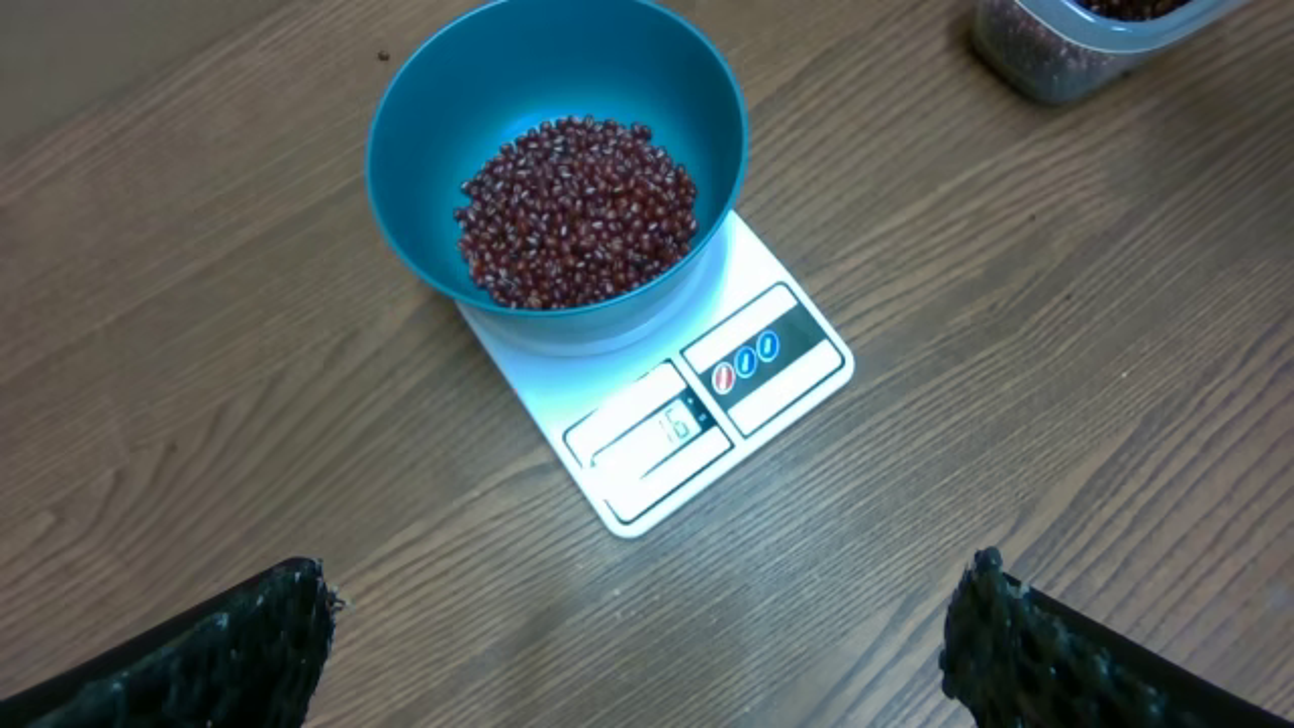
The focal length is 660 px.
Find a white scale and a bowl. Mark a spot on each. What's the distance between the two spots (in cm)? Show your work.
White scale: at (658, 397), depth ≈ 33.2 cm
Bowl: at (536, 61), depth ≈ 33.7 cm
Difference across the image ≈ 18.3 cm
Depth difference = 33.7 − 33.2 = 0.5 cm
Distance = √(difference across the image² + depth difference²) = √(18.3² + 0.5²) = 18.3 cm
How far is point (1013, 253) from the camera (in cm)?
36.8
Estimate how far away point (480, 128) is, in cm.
34.6
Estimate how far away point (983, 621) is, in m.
0.090
